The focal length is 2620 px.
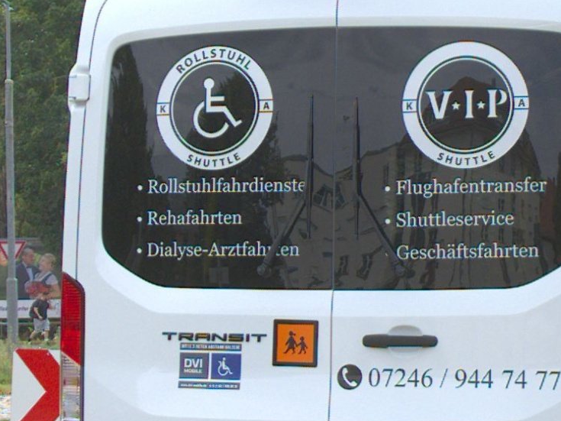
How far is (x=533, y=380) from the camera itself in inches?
311

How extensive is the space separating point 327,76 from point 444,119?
1.28 feet

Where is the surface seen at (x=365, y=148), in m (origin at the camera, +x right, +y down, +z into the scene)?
(0.26, -0.19, 8.02)

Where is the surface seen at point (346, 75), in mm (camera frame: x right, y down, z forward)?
(206, -414, 8080)

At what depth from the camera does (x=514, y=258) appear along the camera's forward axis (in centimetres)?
792

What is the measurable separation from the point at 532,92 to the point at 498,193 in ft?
1.06

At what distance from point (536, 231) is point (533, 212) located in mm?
92

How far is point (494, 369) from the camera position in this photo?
312 inches

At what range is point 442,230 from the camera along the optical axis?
7.99 m

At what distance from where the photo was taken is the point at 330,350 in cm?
801

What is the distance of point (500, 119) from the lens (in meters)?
8.05

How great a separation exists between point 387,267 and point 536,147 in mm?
584

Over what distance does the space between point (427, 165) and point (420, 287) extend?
373mm

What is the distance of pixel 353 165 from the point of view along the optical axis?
8.10 metres

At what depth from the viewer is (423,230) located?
801 centimetres

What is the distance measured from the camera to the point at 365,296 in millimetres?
8053

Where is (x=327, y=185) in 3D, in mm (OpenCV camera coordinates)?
(147, -76, 8103)

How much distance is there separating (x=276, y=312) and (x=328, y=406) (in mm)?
335
